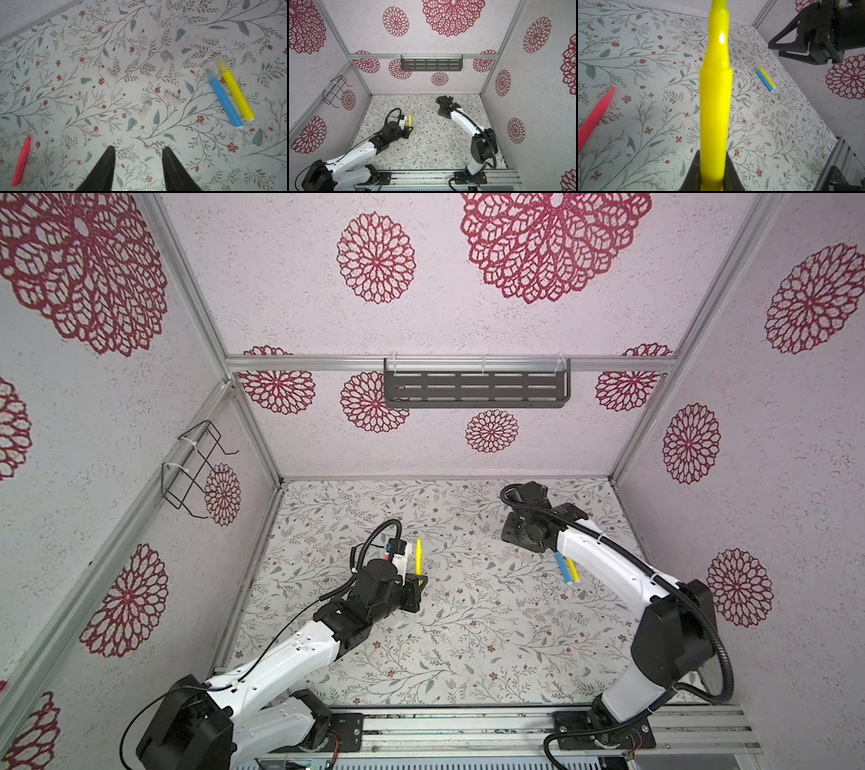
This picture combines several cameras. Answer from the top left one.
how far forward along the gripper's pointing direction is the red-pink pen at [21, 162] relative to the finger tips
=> about 11.7 centimeters
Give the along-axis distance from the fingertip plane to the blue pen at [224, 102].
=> about 12.0 centimeters
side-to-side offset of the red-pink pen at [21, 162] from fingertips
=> 30.4 centimeters left
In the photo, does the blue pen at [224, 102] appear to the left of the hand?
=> no
